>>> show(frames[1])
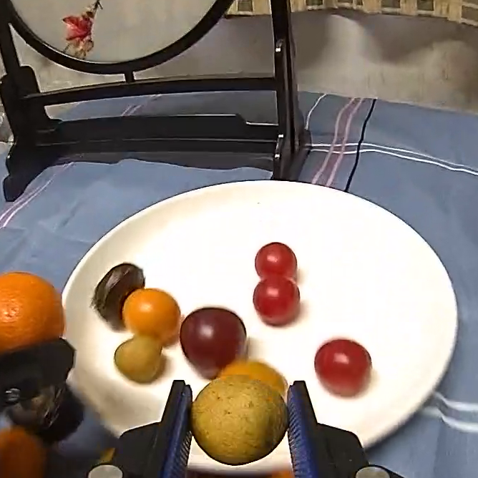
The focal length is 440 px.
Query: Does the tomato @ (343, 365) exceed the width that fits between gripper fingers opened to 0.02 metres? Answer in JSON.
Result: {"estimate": true}
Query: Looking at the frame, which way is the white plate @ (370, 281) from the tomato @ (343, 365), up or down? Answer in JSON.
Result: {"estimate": "up"}
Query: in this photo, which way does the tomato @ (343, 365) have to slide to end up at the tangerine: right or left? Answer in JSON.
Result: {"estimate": "left"}
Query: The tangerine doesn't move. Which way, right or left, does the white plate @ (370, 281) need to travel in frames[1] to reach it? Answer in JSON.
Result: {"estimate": "left"}
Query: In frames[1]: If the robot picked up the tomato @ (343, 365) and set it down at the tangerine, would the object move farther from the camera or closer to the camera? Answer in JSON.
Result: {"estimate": "closer"}
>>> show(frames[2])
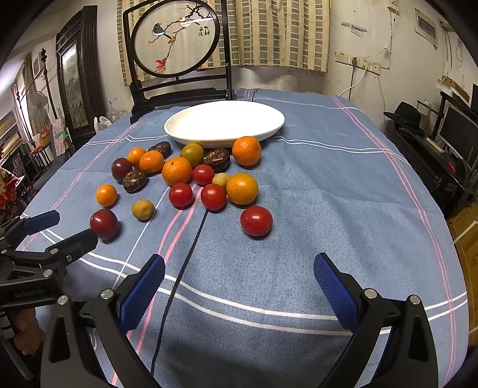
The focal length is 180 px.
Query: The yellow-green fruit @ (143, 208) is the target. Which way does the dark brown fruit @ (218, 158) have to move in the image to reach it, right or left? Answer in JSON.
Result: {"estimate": "left"}
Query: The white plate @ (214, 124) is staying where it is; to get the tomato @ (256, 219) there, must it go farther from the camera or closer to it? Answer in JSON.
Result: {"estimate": "farther"}
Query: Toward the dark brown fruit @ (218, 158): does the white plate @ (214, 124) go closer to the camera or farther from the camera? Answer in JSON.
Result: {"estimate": "closer"}
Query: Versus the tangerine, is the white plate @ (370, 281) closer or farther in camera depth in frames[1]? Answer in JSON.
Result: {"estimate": "farther"}
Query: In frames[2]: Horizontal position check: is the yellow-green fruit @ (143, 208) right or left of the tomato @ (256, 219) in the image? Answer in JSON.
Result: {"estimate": "left"}
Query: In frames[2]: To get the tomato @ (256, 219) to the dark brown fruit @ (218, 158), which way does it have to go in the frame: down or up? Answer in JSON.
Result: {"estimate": "up"}
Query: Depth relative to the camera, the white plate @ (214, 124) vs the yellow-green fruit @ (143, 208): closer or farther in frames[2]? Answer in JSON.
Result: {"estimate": "farther"}
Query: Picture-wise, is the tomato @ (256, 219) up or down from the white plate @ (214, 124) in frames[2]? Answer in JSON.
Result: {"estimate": "down"}
